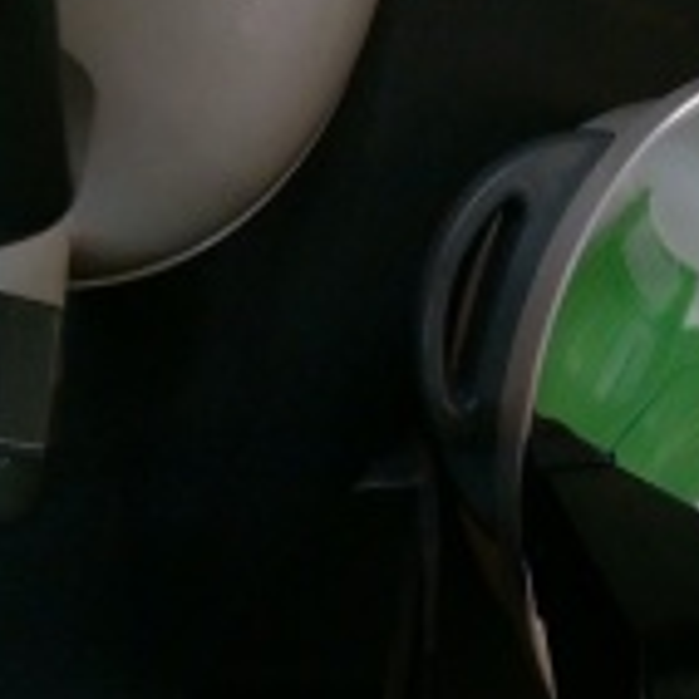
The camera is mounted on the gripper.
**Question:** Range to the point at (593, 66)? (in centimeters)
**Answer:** About 17.3 cm.

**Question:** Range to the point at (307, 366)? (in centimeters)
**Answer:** About 16.6 cm.

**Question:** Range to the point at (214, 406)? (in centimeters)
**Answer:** About 16.2 cm.

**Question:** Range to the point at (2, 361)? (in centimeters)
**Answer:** About 10.0 cm.

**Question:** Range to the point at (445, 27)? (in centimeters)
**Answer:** About 16.5 cm.

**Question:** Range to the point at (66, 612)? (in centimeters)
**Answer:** About 16.1 cm.

